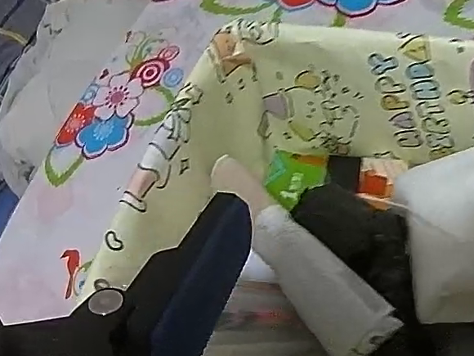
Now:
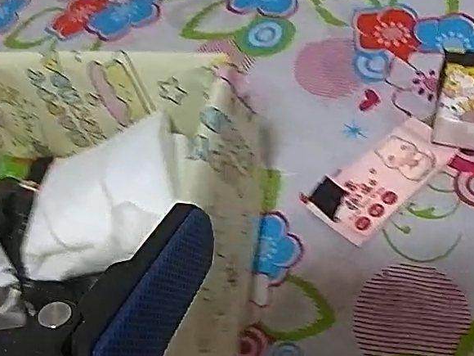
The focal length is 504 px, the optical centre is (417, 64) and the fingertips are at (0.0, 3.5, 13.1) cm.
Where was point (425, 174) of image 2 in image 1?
out of view
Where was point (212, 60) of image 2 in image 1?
out of view
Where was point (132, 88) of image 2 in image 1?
out of view
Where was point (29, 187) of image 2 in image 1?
[381, 202]
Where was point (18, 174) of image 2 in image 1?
[323, 179]
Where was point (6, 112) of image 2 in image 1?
[299, 100]
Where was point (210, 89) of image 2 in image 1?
out of view
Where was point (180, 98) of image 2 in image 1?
out of view
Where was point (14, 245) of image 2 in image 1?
[385, 281]
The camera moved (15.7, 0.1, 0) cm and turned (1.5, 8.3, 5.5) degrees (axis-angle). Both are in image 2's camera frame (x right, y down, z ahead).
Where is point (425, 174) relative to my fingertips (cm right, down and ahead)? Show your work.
Same point in image 1: out of view, so can't triangulate
Depth ≈ 28.6 cm
Right of the camera ≈ 0.4 cm
Down from the camera ≈ 6.4 cm
Offset = (right, down, depth) - fingertips = (0.4, 6.4, 28.6) - (0.0, 3.5, 13.1) = (0.4, 2.9, 15.5) cm
If I closed now, would that point be between the fingertips? no
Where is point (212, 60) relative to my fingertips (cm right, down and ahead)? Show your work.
Same point in image 1: out of view, so can't triangulate
Depth ≈ 21.6 cm
Right of the camera ≈ -9.3 cm
Down from the camera ≈ -0.2 cm
Offset = (right, down, depth) - fingertips = (-9.3, -0.2, 21.6) - (0.0, 3.5, 13.1) = (-9.3, -3.7, 8.5) cm
If I closed now, would that point be between the fingertips? no
